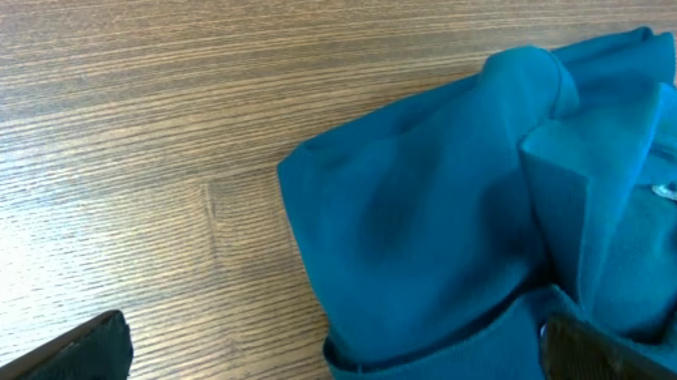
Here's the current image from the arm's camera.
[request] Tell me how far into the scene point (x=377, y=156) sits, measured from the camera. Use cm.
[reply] Roughly 17.4 centimeters
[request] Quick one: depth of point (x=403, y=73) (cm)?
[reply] Roughly 23.6 centimeters
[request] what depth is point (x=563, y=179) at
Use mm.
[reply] Roughly 164 millimeters
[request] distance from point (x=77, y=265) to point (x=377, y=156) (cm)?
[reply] Roughly 13.8 centimeters
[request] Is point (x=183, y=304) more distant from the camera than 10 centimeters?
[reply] Yes
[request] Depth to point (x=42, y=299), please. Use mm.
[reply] Roughly 180 millimeters
